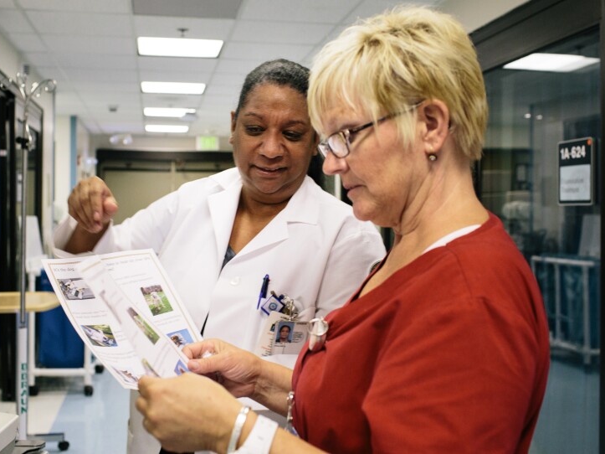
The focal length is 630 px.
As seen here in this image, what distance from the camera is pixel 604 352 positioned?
2509mm

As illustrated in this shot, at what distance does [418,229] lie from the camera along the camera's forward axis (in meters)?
0.94

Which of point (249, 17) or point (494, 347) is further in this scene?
point (249, 17)

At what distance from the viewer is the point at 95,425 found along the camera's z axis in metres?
4.12

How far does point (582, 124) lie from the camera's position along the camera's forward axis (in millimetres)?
2776

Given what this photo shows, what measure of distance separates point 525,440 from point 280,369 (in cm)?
52

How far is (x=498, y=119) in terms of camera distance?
3.61 metres

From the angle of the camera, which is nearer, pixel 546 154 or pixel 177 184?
pixel 546 154

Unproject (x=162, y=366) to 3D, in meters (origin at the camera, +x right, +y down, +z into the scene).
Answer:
(-0.23, 0.23, 1.03)

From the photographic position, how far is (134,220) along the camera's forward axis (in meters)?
1.63

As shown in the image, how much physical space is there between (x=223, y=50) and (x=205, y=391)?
16.8 feet

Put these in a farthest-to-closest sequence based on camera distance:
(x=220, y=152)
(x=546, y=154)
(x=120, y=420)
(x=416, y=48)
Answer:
1. (x=220, y=152)
2. (x=120, y=420)
3. (x=546, y=154)
4. (x=416, y=48)

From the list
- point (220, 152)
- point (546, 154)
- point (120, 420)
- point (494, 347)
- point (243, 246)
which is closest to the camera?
point (494, 347)

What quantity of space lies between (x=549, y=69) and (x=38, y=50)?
177 inches

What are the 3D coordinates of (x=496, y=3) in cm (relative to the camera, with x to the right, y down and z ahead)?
(110, -126, 355)

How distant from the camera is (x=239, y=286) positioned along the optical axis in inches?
56.2

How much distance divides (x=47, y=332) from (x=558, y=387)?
3892 millimetres

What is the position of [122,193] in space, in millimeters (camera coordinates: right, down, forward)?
(-3709, -681, 12904)

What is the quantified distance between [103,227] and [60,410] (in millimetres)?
3526

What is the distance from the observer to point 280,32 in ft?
16.4

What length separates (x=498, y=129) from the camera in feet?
11.9

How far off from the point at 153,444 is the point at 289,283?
1.73 ft
